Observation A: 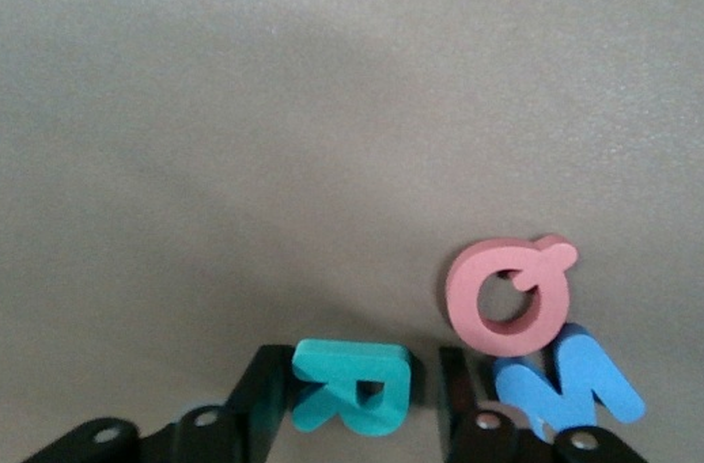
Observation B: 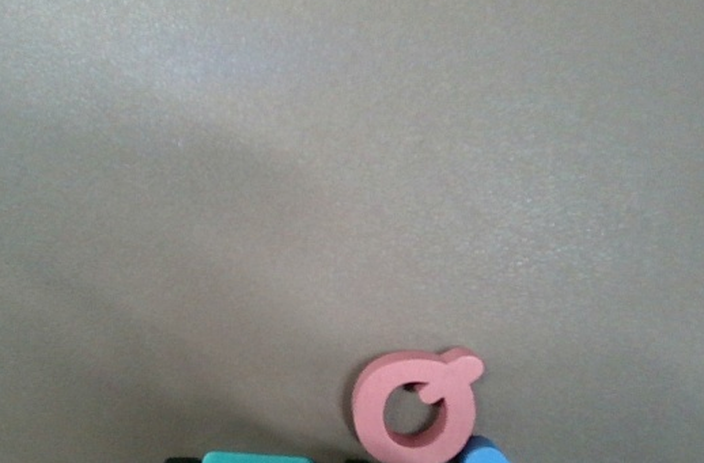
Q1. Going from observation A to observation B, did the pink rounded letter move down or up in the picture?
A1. Down.

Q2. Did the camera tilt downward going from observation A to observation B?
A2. No.

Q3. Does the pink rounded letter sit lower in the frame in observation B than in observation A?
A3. Yes.

